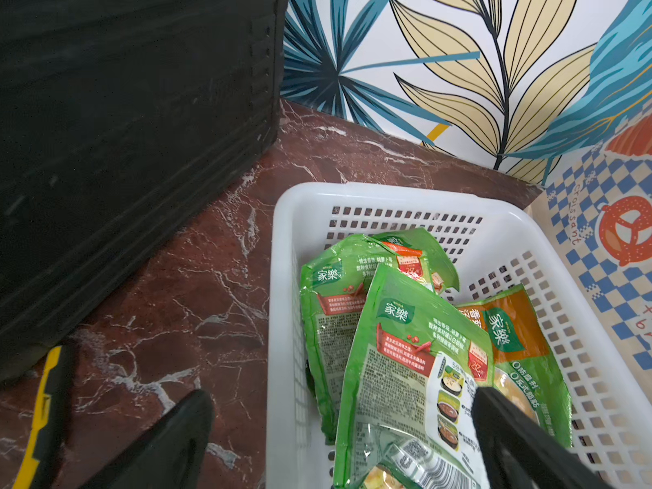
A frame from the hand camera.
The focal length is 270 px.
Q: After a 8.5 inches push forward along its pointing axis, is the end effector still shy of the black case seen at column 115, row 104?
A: no
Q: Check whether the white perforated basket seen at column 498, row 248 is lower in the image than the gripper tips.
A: no
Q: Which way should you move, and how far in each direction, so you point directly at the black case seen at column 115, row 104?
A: left: 5.3 inches and up: 3.3 inches
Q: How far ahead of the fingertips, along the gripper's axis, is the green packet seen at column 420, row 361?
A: about 3.3 inches
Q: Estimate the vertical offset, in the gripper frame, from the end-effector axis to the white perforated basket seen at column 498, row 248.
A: down: 2.0 inches
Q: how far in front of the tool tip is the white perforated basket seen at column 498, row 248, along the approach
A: about 7.9 inches
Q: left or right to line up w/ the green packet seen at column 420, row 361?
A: right
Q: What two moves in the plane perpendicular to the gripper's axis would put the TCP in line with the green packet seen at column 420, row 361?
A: right: 2.3 inches and down: 3.1 inches
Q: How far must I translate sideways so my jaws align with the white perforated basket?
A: right: 6.7 inches
